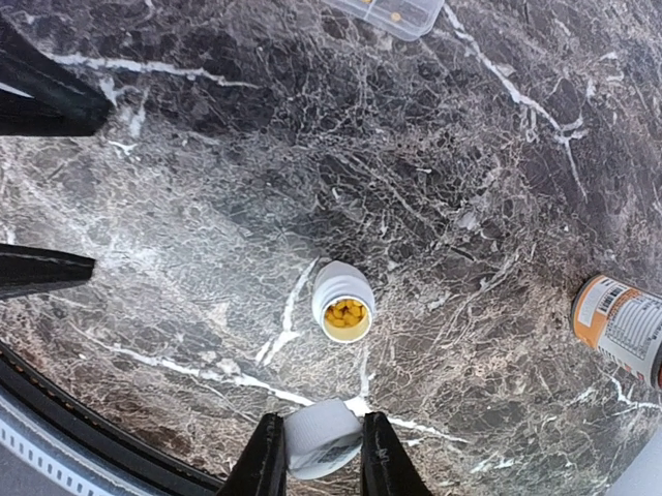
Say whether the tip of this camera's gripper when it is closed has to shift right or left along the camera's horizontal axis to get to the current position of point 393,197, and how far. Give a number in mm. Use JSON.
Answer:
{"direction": "right", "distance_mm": 38}

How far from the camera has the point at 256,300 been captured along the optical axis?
0.630ft

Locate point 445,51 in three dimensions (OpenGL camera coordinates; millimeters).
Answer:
(70, 111, -170)

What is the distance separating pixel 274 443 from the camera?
77 mm

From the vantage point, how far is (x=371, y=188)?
0.18 m

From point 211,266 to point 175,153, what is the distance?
0.210 ft

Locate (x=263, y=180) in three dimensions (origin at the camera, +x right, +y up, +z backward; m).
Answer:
(-0.030, 0.035, -0.179)

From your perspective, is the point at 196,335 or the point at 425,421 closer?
the point at 196,335

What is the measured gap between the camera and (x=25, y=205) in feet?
0.56

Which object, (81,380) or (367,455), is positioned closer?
(367,455)

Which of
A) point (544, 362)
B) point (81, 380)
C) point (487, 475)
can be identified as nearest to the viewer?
point (81, 380)

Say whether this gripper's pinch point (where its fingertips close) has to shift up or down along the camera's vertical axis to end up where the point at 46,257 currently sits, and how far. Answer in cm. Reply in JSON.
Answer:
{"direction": "up", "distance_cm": 5.0}

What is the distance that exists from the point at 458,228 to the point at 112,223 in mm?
197

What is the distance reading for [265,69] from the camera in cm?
16.7

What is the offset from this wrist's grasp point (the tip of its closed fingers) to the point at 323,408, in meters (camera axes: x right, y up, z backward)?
(0.000, 0.009, 0.004)

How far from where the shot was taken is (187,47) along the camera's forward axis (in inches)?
6.34

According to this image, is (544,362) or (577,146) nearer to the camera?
(577,146)

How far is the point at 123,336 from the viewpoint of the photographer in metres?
0.19

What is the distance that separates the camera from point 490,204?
0.19 metres

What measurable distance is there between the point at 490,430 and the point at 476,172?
0.628 feet

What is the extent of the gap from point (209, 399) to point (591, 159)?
29.9 centimetres

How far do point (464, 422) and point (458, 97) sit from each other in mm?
216

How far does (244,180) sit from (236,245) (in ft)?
0.11

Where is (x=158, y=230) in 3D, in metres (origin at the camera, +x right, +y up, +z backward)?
(-0.089, 0.010, -0.181)

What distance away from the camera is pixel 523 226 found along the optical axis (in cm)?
19.4

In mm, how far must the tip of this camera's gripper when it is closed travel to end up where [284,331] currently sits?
105

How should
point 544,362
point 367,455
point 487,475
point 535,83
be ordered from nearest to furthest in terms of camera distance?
point 367,455 → point 535,83 → point 544,362 → point 487,475
